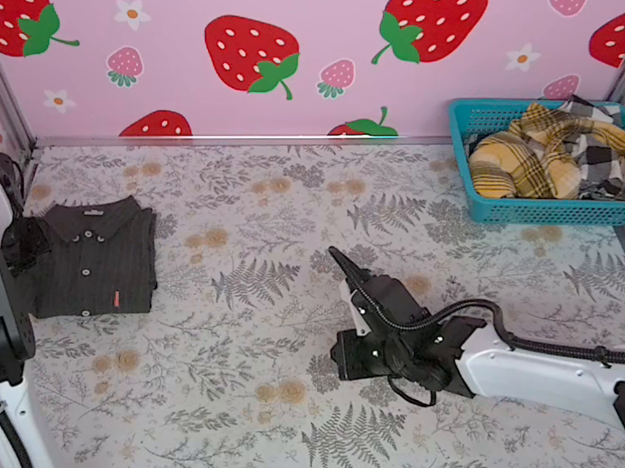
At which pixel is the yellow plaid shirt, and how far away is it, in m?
(537, 156), 1.080 m
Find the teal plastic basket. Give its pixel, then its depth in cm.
(468, 118), 117.5 cm
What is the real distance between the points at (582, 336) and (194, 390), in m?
0.625
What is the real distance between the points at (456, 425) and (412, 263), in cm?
28.2
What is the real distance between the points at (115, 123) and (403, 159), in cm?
60.1
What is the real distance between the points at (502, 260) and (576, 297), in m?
0.132
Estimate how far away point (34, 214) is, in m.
1.112
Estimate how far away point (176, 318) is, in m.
0.979
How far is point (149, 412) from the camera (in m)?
0.882
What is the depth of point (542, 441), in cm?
85.8
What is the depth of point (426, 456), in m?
0.843
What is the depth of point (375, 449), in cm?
85.1
